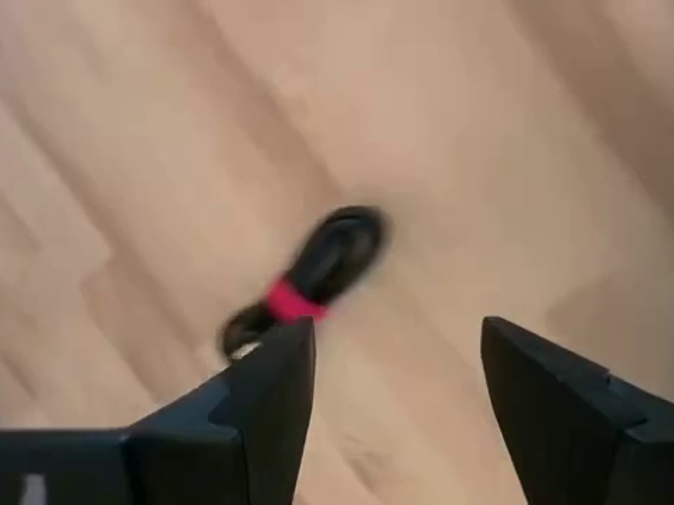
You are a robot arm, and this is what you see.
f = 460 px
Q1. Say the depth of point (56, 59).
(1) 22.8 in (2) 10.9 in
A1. 2

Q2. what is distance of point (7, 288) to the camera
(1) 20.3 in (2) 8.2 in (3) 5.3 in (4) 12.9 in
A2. 4

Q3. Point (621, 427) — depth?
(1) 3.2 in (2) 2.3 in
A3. 2

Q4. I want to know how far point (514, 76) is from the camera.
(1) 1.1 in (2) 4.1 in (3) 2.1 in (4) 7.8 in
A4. 4

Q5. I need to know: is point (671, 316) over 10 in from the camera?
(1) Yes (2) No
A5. 2

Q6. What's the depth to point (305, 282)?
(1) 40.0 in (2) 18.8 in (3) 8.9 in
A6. 3

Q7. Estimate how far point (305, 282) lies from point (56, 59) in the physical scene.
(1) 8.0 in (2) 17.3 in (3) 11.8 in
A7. 1

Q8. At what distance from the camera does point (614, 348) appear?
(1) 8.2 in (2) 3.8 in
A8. 1

